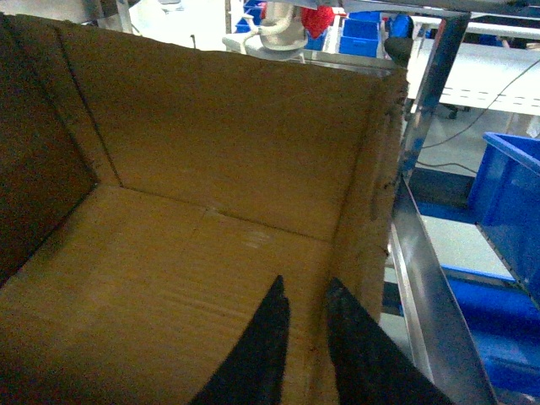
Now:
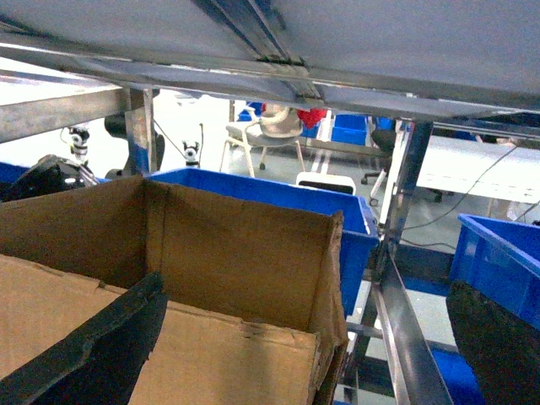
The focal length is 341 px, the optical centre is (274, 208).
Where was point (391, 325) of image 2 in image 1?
[403, 253]
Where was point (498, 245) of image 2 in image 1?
[529, 165]
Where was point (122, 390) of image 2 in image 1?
on the gripper
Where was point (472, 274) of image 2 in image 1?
[493, 198]
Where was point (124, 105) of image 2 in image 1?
[95, 11]
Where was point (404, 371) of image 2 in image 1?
[417, 302]
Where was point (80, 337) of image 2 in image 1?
on the gripper
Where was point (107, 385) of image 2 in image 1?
on the gripper
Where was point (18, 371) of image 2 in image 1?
on the gripper
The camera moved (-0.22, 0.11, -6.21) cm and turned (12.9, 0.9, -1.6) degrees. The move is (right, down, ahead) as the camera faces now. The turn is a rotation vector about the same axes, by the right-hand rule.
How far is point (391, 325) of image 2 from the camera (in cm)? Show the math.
Match in image 1: (403, 253)
Lens distortion: small
With the camera's turn undone = (403, 253) rotated by (-12.9, -0.9, 1.6) degrees = (402, 338)
Shift in y = 338 - 325 = 13 px
Pixels from centre = 338 - 208 = 130 px
Depth = (focal length × move down - pixels from centre × move ahead) / shift = (341 × 0.11 - 130 × (-6.21)) / 13 = (37.51 - (-807.3)) / 13 = 844.81 / 13 = 65.0 cm
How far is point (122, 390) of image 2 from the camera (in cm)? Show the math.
Match in image 1: it moves with the camera, so can't triangulate
Estimated depth ≈ 8.0 cm
